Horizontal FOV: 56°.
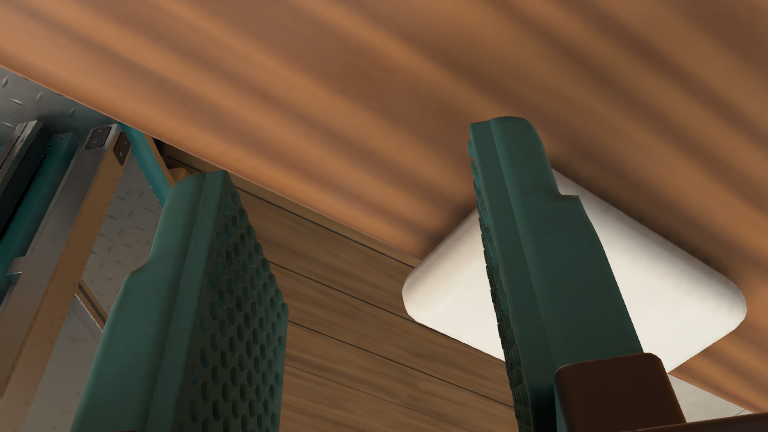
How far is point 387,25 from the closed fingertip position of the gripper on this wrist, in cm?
5.4

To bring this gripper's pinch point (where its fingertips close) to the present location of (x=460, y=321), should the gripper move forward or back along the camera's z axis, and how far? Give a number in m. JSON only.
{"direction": "forward", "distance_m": 0.070}

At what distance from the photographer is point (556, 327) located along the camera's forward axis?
8.2cm

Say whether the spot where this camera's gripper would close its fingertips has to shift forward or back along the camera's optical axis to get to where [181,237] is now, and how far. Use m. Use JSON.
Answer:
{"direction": "back", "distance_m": 0.023}

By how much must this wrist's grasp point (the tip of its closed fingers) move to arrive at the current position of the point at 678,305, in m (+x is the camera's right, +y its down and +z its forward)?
(0.085, 0.023, 0.068)

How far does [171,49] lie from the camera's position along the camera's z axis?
163mm

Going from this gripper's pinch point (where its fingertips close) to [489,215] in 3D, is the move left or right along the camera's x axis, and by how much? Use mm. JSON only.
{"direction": "right", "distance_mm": 17}

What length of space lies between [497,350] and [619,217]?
0.175 ft

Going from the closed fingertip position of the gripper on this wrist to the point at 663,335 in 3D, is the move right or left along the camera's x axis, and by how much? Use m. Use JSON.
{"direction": "right", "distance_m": 0.084}

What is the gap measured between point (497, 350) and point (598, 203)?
0.06 metres

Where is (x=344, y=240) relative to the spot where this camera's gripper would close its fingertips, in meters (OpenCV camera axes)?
(-0.065, 0.040, 1.096)

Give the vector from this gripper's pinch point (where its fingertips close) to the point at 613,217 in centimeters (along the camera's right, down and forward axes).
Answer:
(6.2, -0.2, 5.5)

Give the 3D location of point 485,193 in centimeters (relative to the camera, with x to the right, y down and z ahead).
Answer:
(1.5, -0.3, 10.3)

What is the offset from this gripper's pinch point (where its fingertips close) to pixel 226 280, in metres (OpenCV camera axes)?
(-0.022, 0.008, -0.020)

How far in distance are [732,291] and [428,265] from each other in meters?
0.09

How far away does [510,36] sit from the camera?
164mm

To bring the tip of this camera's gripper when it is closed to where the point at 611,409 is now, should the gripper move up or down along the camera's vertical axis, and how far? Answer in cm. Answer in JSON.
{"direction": "down", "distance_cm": 1.7}

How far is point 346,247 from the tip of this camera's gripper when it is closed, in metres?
1.11

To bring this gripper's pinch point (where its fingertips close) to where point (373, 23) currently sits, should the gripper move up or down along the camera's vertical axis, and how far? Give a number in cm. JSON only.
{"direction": "up", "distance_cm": 4.5}

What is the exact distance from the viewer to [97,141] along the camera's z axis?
86.0cm
